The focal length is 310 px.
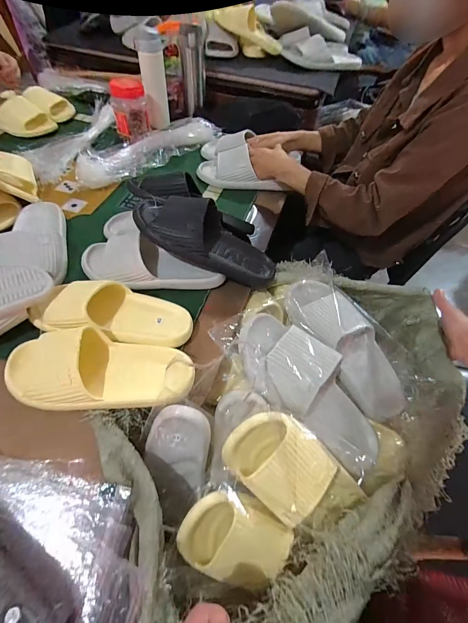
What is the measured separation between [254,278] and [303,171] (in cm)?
29.5

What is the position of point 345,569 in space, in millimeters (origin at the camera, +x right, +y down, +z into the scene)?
(119, 275, 334)

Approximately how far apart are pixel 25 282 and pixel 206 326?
1.048ft

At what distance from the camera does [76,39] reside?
3.507 feet

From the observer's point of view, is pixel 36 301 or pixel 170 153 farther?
pixel 170 153

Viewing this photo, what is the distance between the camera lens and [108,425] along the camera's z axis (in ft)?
1.40

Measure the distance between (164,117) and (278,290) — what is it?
2.223 feet

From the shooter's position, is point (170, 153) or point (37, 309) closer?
point (37, 309)

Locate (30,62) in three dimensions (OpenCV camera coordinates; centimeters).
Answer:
(-89.5, -109.6, 138.0)

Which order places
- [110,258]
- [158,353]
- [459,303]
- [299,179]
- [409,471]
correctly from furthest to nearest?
[459,303] > [299,179] > [110,258] > [158,353] > [409,471]

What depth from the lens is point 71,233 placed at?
655mm

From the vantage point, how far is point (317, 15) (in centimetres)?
105.4

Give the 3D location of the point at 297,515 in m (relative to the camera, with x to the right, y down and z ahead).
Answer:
(0.077, 0.245, 0.377)

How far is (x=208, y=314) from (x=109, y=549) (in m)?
0.34

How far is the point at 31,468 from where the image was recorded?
15.68 inches

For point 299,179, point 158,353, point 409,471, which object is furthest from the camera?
point 299,179

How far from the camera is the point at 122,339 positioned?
1.575 feet

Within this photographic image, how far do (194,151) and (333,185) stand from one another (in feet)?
1.39

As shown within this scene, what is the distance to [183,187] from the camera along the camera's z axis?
2.045 ft

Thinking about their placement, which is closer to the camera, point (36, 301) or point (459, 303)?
point (36, 301)

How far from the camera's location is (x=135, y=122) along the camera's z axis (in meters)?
0.86

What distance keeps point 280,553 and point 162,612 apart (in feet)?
0.48

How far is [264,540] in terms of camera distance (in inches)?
15.07
